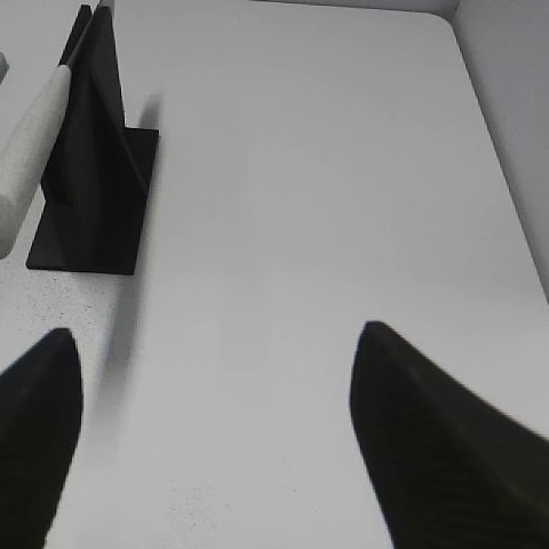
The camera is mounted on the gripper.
State the lateral offset of the handle with respect to the gripper tips. [centimeters] A rough figure will do. Use a full sentence.
=> Centering the tool tip on the handle calls for a sideways translation of 9 cm left.
